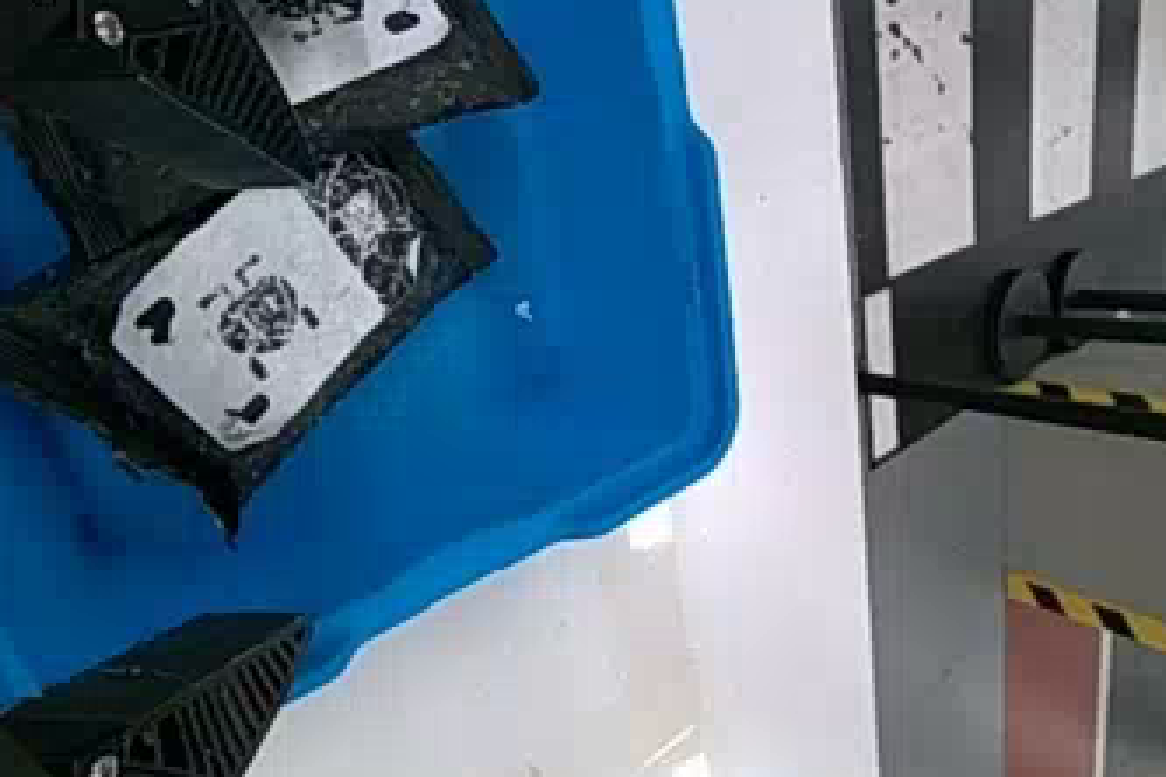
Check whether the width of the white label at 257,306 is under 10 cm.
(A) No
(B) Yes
(B) Yes
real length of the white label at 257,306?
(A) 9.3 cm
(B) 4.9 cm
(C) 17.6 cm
(A) 9.3 cm
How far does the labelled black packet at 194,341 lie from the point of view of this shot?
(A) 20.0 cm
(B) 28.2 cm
(A) 20.0 cm
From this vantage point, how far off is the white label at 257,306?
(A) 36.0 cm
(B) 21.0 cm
(B) 21.0 cm
